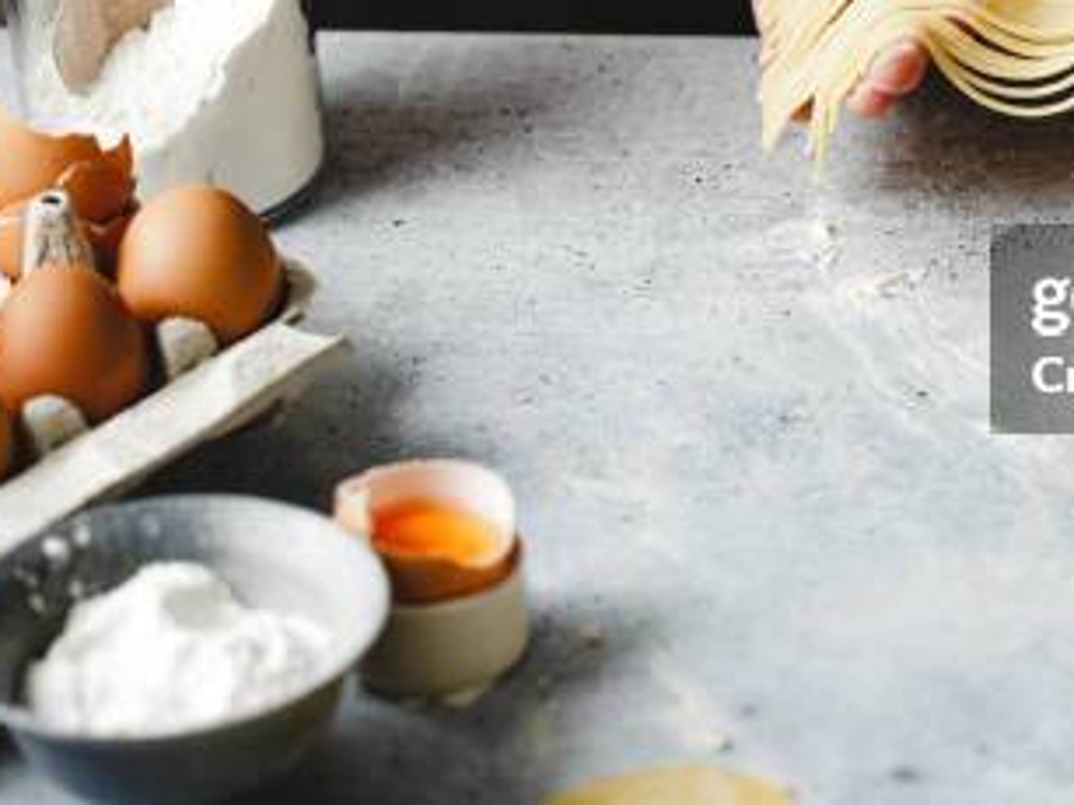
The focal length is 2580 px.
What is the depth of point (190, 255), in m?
1.070
